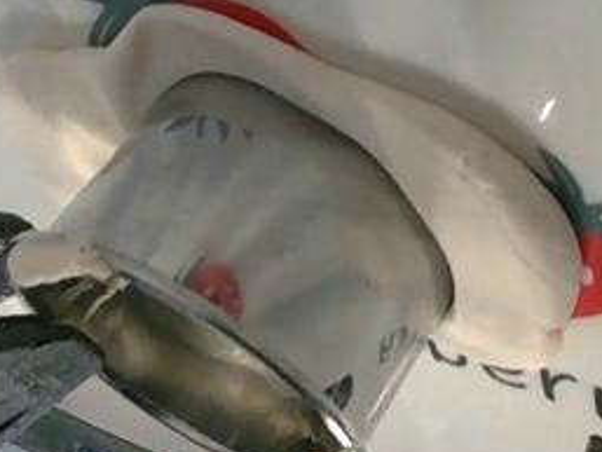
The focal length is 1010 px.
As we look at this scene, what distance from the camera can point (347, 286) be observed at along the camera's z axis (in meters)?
0.14

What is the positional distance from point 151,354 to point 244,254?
4.5cm

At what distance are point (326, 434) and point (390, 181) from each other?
36mm

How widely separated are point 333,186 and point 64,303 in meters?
0.05

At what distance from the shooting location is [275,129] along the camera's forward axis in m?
0.14

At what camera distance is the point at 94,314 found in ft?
0.54

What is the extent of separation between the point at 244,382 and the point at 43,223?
0.10 m

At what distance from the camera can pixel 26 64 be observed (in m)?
0.18

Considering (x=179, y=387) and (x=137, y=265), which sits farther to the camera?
(x=179, y=387)

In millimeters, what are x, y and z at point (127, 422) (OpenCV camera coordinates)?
(-63, 73, 380)

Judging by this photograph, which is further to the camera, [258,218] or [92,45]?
[92,45]

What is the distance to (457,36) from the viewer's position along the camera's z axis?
11.8cm

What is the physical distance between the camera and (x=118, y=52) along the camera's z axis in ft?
0.52

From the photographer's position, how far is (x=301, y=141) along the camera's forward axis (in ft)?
0.46

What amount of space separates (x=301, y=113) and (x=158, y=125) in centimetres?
2.2

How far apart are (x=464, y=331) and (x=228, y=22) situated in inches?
2.29

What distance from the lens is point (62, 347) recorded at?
0.520 feet

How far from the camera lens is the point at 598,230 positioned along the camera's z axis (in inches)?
5.08

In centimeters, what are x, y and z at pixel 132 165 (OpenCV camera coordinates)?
(-2.2, -0.8, 14.5)

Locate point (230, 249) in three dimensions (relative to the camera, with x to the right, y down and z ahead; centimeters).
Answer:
(-0.8, 0.3, 13.1)
